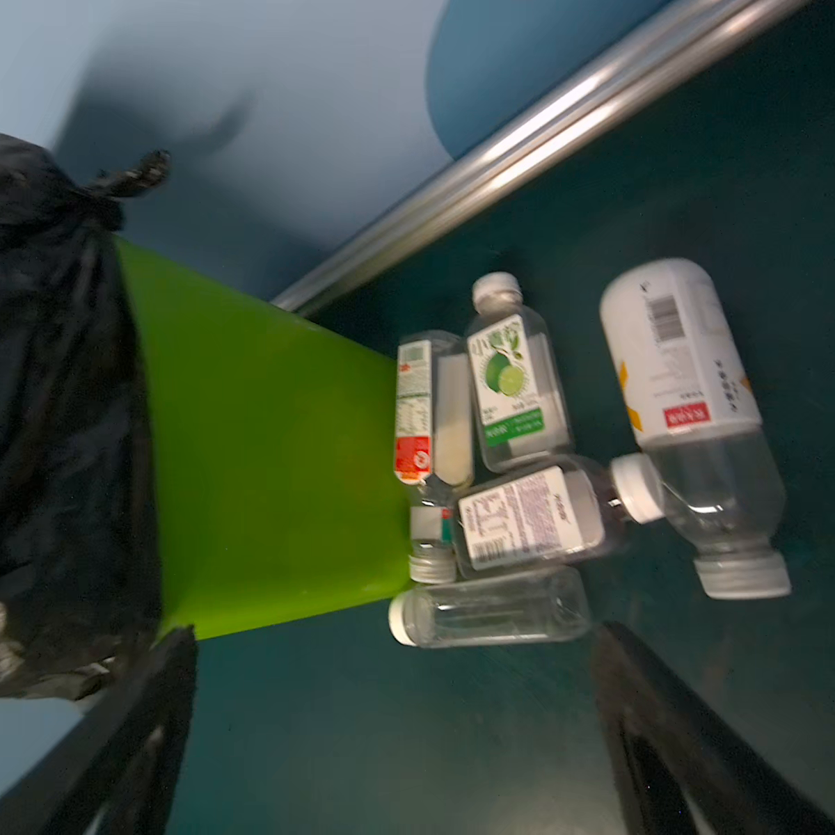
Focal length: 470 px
Direction to move the gripper sideways, away from the lime-green bin at 282,511: right.
To get to the spot where the green-print bottle at 519,395 is, the white-cap bottle at 691,404 should go, by the camera's axes, 7cm to the left, 0cm up and 11cm forward.
